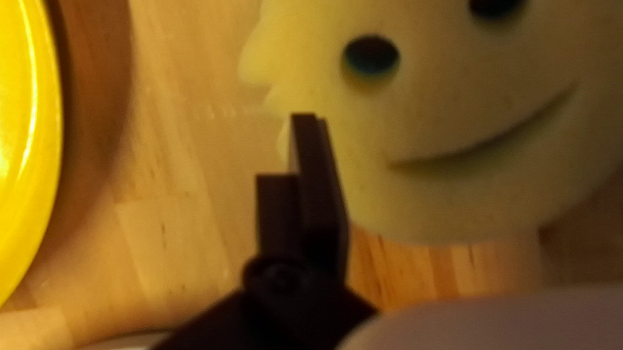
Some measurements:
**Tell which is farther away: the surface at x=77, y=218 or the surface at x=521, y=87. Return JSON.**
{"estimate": "surface at x=77, y=218"}

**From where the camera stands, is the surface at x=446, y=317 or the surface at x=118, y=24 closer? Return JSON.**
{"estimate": "surface at x=446, y=317"}

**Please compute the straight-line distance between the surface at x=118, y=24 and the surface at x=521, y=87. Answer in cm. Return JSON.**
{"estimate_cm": 12.2}

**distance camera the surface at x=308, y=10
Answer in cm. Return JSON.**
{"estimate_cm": 17.7}

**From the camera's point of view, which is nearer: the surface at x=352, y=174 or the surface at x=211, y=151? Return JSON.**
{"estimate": "surface at x=352, y=174"}

